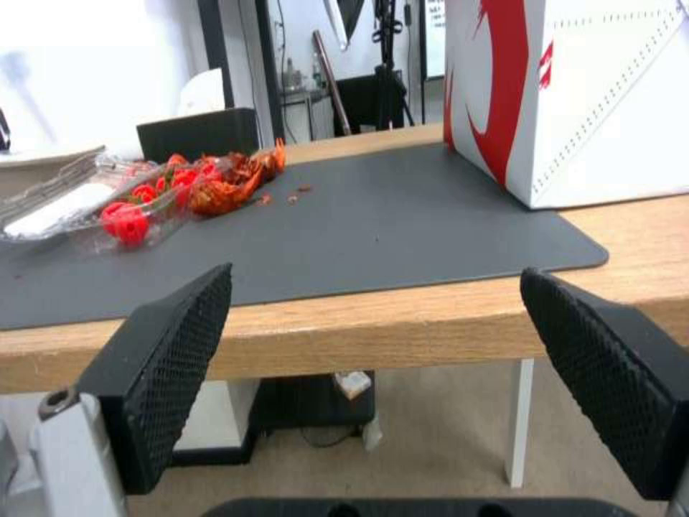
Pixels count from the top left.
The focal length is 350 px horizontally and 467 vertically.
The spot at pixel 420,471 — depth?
roughly 1074 millimeters

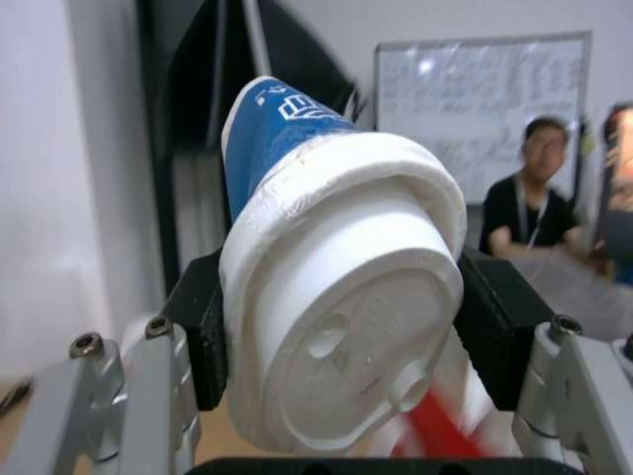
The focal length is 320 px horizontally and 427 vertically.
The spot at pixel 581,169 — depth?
roughly 2361 millimeters

